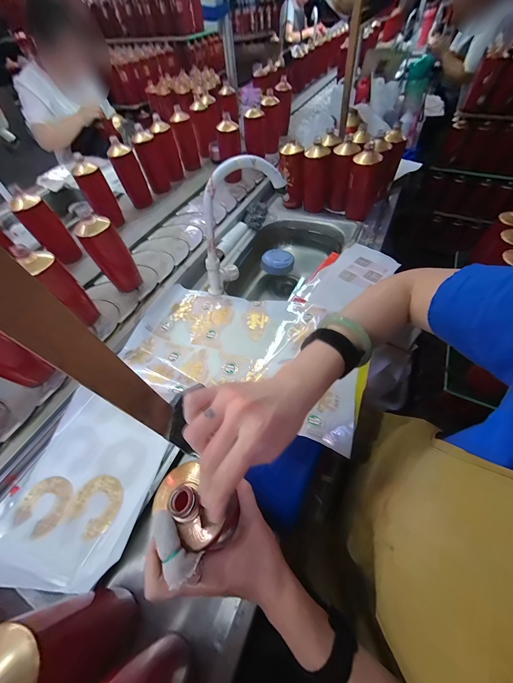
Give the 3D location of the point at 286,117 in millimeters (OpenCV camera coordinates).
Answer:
(141, -1042, 1153)

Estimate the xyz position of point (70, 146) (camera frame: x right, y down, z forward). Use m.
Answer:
(-0.958, -1.007, 1.279)

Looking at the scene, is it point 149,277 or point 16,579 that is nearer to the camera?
point 16,579

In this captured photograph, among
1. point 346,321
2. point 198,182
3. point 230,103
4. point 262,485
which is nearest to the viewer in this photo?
point 346,321

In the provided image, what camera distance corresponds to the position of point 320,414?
425 mm

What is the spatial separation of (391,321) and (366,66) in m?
1.659

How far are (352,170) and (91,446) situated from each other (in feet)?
3.109

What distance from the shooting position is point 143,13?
1.667 meters

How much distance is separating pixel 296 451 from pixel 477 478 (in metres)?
0.222

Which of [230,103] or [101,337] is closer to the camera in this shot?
[101,337]

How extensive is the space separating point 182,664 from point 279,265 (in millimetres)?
808

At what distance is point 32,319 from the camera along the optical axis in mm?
179

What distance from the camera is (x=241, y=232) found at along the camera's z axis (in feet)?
2.691

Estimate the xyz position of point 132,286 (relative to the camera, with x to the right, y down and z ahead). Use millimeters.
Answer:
(-330, -146, 662)

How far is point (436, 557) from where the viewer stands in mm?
191

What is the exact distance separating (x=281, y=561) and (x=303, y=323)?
0.422 m

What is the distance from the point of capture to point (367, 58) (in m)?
1.178

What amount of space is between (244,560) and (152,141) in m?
1.179

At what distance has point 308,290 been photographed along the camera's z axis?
25.41 inches

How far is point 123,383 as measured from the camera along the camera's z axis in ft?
0.865

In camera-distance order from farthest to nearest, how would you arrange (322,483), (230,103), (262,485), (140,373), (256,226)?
1. (230,103)
2. (256,226)
3. (140,373)
4. (322,483)
5. (262,485)

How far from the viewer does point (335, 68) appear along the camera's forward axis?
6.108ft

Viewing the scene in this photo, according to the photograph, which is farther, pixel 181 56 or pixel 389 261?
pixel 181 56
